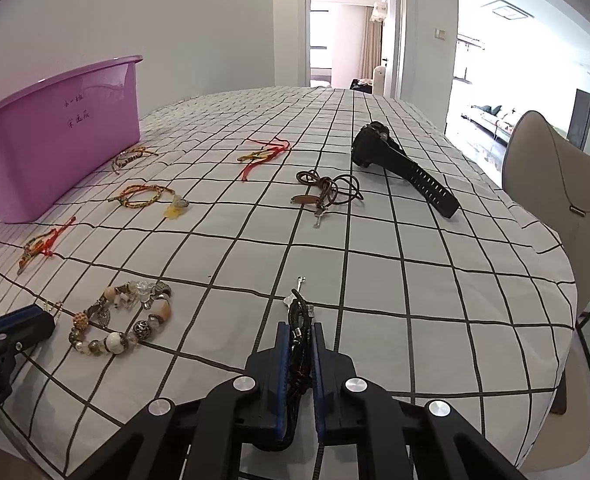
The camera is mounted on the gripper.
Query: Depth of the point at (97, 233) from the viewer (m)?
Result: 0.203 metres
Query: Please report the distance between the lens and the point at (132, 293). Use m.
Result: 0.144 metres
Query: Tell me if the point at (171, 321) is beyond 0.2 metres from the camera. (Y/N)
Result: N
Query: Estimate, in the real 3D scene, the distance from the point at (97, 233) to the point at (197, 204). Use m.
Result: 0.104 metres
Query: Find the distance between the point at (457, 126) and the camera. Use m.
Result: 4.276 metres
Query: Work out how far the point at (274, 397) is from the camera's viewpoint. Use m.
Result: 0.071 metres
